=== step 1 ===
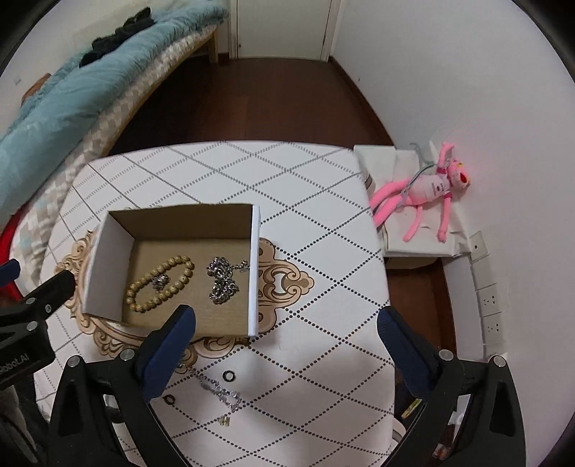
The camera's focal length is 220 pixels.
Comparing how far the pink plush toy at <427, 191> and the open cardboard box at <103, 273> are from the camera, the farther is the pink plush toy.
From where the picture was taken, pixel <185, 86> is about 48 inches away.
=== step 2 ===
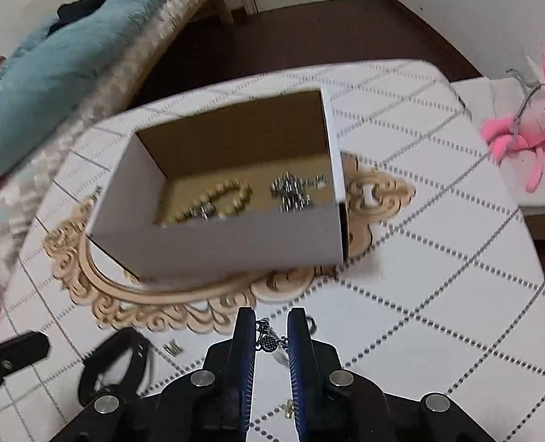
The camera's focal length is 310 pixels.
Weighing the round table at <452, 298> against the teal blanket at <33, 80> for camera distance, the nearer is the round table.
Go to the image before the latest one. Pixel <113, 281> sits 8 inches from the camera.
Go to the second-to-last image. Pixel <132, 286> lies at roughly 9 inches from the camera.
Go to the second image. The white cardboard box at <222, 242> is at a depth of 8 inches.
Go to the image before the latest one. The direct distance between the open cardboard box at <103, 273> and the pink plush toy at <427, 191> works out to 31 inches.
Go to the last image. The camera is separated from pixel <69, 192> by 14 inches.
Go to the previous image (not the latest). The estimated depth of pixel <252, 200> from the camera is 11 inches.
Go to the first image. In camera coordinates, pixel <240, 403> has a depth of 7 inches.
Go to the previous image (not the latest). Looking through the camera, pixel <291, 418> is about 7 inches away.
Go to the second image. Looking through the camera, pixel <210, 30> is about 73 inches away.
